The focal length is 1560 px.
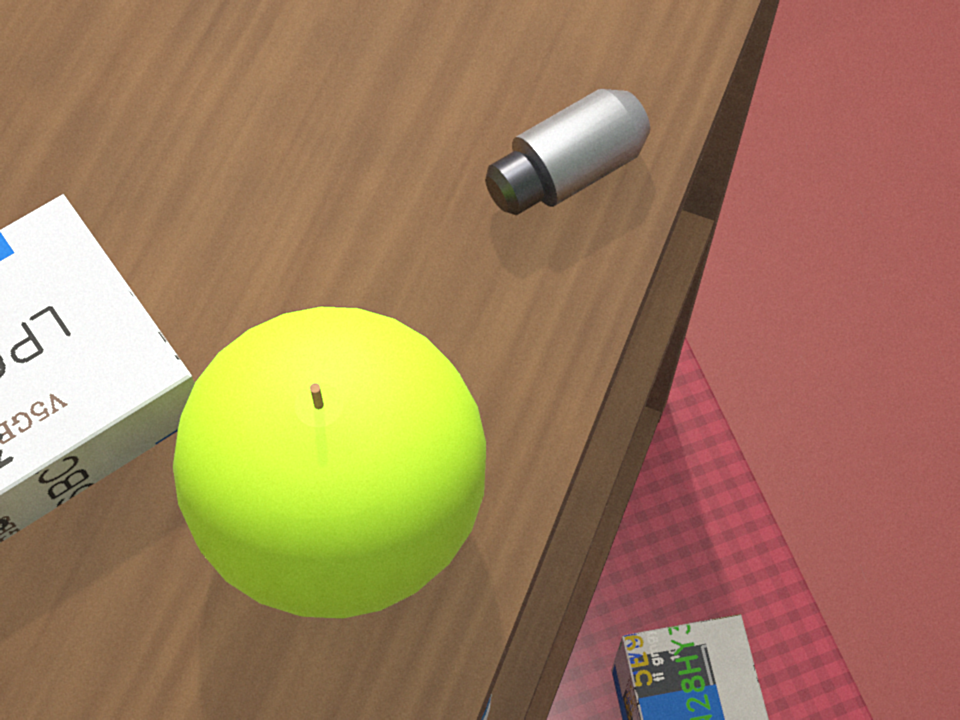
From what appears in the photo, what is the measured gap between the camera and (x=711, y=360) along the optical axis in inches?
68.02

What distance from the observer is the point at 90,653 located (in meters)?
0.425

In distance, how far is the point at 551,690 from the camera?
89.2 cm

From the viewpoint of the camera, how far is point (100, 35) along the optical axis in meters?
0.512

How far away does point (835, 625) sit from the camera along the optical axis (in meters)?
1.601

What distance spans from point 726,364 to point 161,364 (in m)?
1.344

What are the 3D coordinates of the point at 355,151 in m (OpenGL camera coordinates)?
(-0.039, 0.066, -0.493)

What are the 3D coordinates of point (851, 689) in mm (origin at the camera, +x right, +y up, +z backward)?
(216, -192, -909)

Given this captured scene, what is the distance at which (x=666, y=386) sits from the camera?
0.931m

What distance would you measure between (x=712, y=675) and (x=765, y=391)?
0.909 meters

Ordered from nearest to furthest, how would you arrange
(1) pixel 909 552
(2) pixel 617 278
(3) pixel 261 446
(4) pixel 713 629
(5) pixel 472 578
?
(3) pixel 261 446, (5) pixel 472 578, (2) pixel 617 278, (4) pixel 713 629, (1) pixel 909 552

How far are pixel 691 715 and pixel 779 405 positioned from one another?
917 mm

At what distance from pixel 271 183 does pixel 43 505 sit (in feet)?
0.403

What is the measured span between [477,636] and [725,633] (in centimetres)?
44.3

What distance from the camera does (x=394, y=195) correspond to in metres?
0.486

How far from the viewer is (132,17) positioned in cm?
51.5

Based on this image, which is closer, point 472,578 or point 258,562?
point 258,562

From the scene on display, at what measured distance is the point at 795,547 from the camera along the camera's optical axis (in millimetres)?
1636

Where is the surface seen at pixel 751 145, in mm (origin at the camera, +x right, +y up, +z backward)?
(321, 254, -1847)

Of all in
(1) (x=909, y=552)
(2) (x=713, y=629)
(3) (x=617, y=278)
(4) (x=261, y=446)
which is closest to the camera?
(4) (x=261, y=446)

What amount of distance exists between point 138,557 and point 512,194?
0.496 feet

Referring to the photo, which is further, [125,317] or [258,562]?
[125,317]
